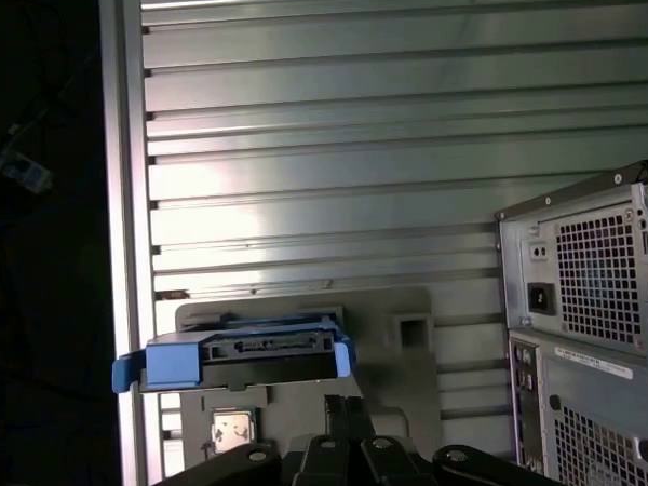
Input: Depth reading at the spot at pixel (116, 68)? (Unit: inches)
Output: 14.8 in
Input: Find the distance between the spot at pixel (469, 106) and the camera. (Unit: inches)
Output: 15.1 in
Input: Say the depth of the spot at pixel (7, 420). (Unit: inches)
Output: 44.6 in
Input: Looking at this photo, what's the depth of the spot at pixel (92, 387)? (Unit: inches)
Output: 45.2 in
